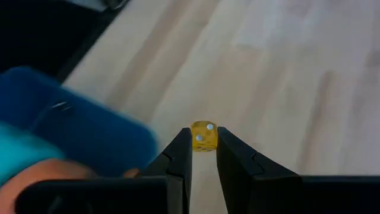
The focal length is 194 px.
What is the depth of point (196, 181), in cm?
21.6
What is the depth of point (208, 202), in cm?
20.7
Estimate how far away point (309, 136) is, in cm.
22.8
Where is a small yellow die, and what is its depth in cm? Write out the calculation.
Position in the image: (203, 136)
Endpoints: (203, 120), (205, 151)
Size in pixels = sqrt((205 - 203)^2 + (151 - 120)^2) = 31 px
Physical size ≈ 1.6 cm
Distance from the camera = focal length * physical size / size in pixels = 194 * 1.6 / 31 = 10.0 cm
